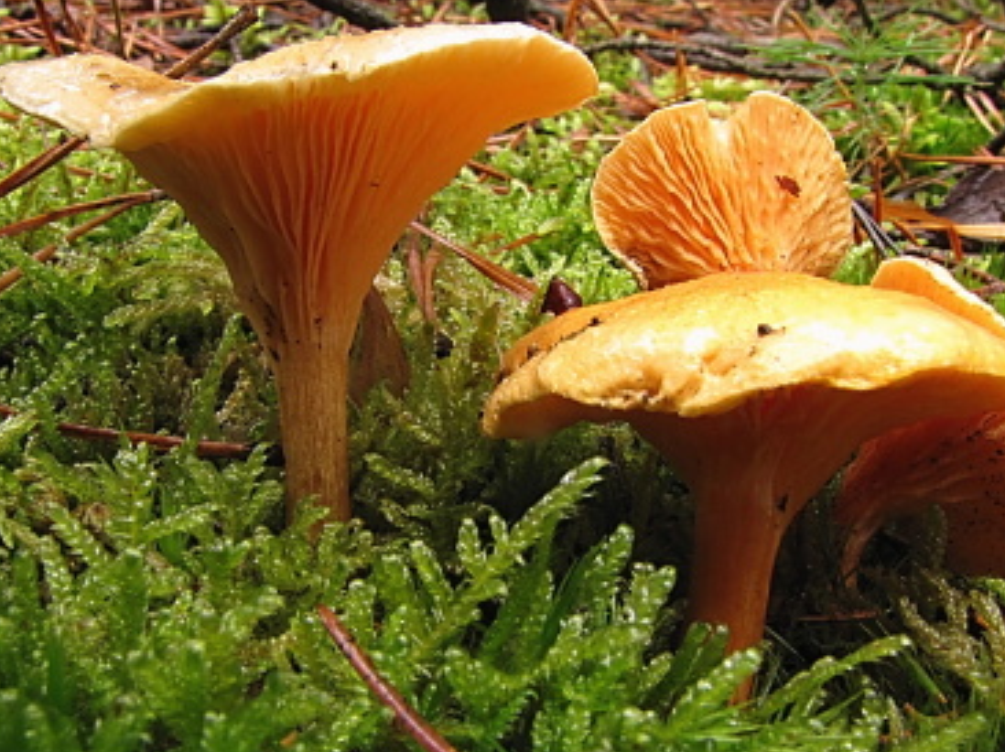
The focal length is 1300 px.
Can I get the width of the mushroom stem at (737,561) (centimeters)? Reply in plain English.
My estimate is 0.8 centimetres.
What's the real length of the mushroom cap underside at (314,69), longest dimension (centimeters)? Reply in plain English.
Best guess, 4.5 centimetres.
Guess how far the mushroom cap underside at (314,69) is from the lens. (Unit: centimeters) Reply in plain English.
Estimated at 9.4 centimetres.
